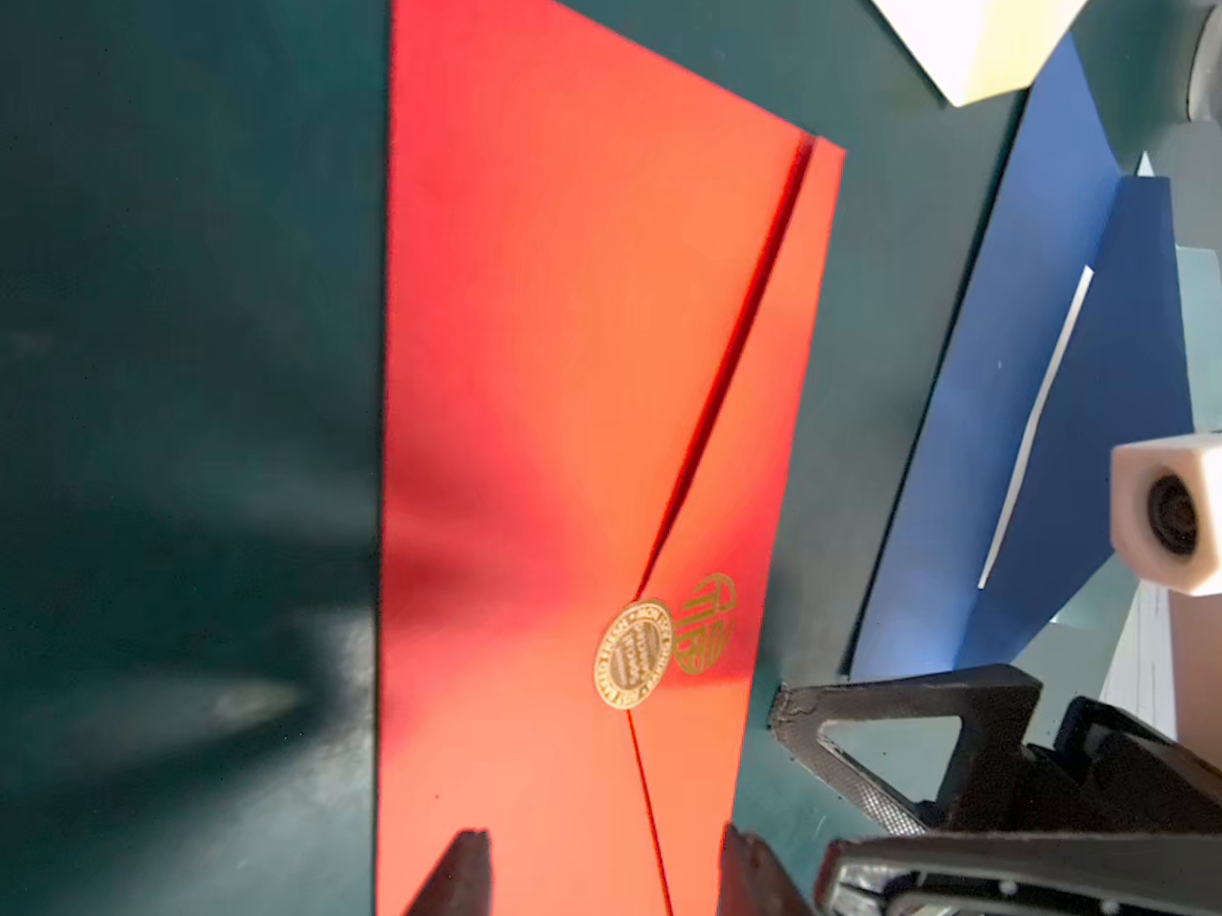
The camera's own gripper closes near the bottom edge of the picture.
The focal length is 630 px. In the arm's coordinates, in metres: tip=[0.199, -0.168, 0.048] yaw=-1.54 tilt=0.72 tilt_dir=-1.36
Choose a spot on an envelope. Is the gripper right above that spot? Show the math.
Envelope: pixel (613, 214)
Going straight down, the gripper lands at: (479, 731)
Offset right in the picture ≈ 0.036 m
Offset up in the picture ≈ 0.089 m
Picture right, in the arm's axes = (cos(yaw), sin(yaw)) = (cos(-1.54), sin(-1.54)) = (0.031, -1.000)
Picture up, in the arm's axes = (-sin(yaw), cos(yaw)) = (1.000, 0.031)
Move = offset right * picture right + offset up * picture up = 0.036 * (0.031, -1.000) + 0.089 * (1.000, 0.031) = (0.090, -0.033) m
Target = tip + move = (0.199, -0.168) + (0.090, -0.033) = (0.289, -0.201) m
Length of the move = sqrt(0.090^2 + (-0.033)^2) = 0.096 m
Lined up (within 0.02 m)? 0.096 >= 0.02, so no
